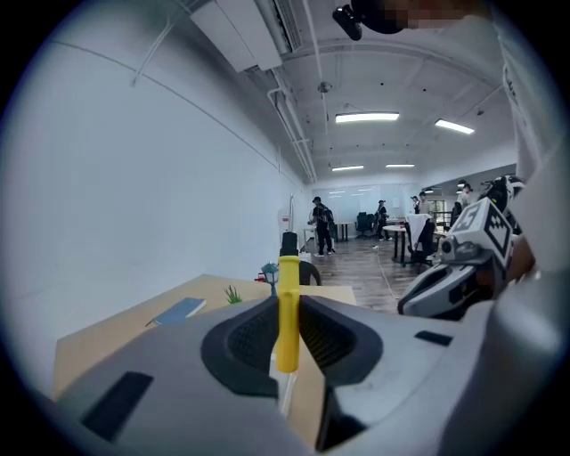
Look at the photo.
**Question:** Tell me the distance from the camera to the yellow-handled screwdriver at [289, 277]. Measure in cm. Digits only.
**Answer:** 11

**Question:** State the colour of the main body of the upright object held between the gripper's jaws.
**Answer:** The main body of the held object is yellow.

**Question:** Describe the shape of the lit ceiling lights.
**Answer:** Long, thin rectangles

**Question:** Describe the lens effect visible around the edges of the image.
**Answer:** Fisheye distortion with dark, rounded corners

